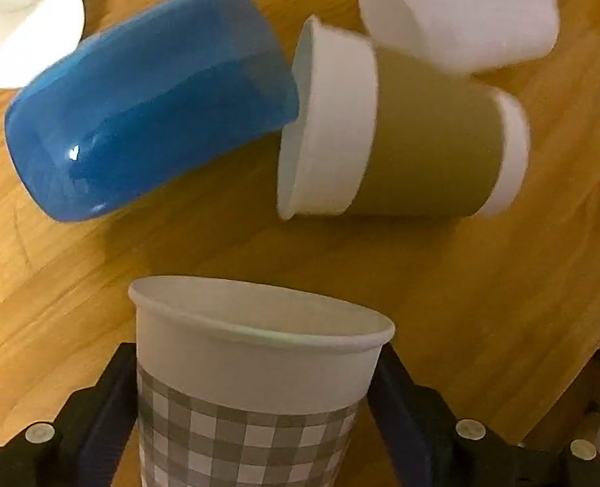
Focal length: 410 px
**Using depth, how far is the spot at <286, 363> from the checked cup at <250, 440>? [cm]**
That's roughly 2 centimetres.

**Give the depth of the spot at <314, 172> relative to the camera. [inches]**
About 5 inches from the camera.

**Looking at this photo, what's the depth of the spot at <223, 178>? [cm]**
About 17 centimetres from the camera.

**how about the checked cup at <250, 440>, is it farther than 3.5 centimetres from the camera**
yes

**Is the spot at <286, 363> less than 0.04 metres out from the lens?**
no

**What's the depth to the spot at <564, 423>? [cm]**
Maybe 15 centimetres.

